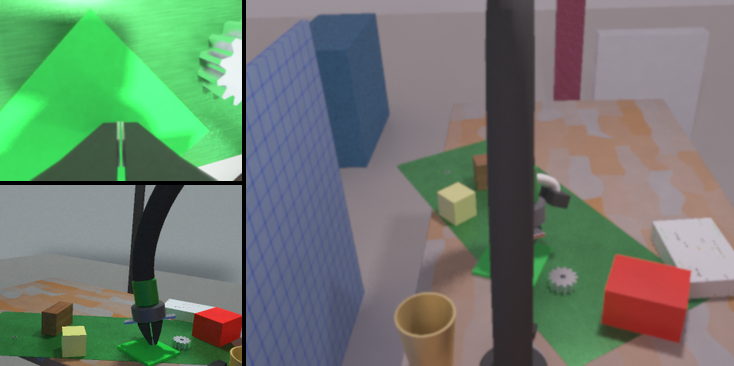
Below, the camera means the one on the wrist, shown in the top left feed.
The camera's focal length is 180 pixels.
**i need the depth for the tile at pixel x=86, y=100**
90 mm

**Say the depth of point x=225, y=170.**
156 mm

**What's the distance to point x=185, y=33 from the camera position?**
95 mm

